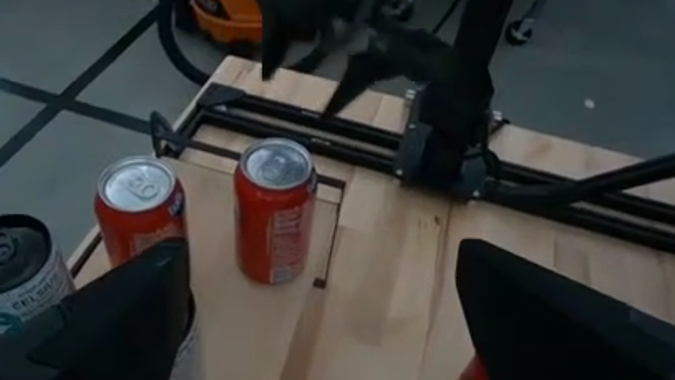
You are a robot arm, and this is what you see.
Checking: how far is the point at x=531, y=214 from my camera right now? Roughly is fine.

Roughly 77 cm from the viewpoint.

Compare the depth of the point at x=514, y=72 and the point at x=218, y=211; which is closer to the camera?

The point at x=218, y=211, I think.

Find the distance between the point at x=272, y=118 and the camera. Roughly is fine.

Looks like 84 cm.

